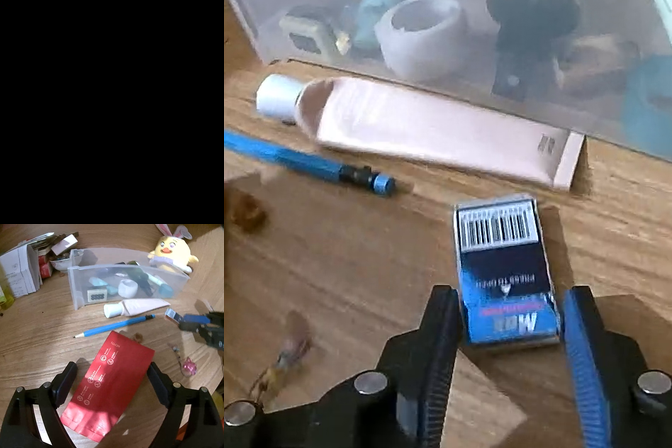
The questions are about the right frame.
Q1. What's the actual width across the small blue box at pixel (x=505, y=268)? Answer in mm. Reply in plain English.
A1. Width-wise, the small blue box at pixel (x=505, y=268) comes in at 27 millimetres.

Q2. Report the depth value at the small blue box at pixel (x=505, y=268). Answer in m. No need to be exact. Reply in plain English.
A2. Along the camera's viewing axis, the small blue box at pixel (x=505, y=268) is 0.13 metres out.

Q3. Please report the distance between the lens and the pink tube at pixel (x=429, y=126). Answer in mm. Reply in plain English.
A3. From where the picture was taken, the pink tube at pixel (x=429, y=126) is about 164 millimetres away.

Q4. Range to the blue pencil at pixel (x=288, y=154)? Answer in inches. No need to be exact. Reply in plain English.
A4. The blue pencil at pixel (x=288, y=154) lies at roughly 7 inches from the camera.

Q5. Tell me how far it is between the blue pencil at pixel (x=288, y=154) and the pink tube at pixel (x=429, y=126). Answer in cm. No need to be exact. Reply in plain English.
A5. The blue pencil at pixel (x=288, y=154) and the pink tube at pixel (x=429, y=126) sit about 6 centimetres from each other.

